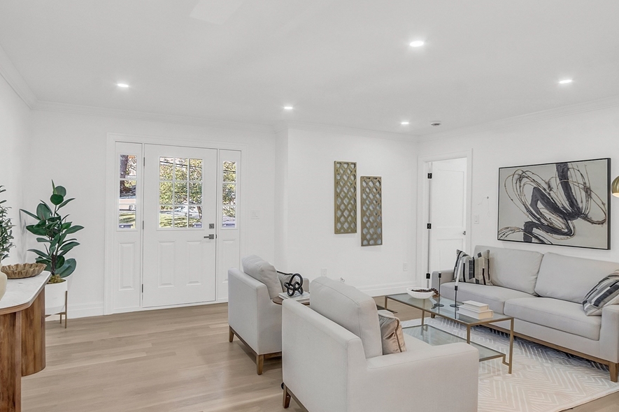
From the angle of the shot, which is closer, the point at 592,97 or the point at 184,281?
the point at 592,97

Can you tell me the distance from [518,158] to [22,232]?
5.52m

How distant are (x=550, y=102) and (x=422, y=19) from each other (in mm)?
2531

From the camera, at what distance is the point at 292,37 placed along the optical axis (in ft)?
8.80

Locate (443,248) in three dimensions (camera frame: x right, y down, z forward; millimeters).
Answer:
(2055, 659, 6339)

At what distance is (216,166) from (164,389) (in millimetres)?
3062

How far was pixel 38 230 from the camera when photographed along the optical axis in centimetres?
404

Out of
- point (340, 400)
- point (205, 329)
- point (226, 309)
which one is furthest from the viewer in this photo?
point (226, 309)

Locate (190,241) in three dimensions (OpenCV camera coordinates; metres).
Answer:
(-1.51, 0.46, 5.22)

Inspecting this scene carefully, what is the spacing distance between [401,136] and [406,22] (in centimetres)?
380

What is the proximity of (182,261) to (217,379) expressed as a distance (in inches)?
93.6

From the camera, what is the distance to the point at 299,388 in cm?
243

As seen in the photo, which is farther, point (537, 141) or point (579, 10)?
point (537, 141)

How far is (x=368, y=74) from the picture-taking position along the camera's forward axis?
341cm

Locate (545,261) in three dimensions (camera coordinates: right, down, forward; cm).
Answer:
(245, 58, 431)

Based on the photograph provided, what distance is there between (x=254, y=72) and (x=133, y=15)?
45.6 inches

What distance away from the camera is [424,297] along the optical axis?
370cm

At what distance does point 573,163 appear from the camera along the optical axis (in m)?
4.29

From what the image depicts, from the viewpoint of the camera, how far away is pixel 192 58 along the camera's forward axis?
10.1 ft

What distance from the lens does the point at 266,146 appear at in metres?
5.69

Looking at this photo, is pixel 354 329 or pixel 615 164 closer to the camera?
pixel 354 329

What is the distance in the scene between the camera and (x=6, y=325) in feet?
7.77

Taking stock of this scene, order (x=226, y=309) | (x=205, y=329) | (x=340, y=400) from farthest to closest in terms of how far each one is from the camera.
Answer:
(x=226, y=309) > (x=205, y=329) > (x=340, y=400)
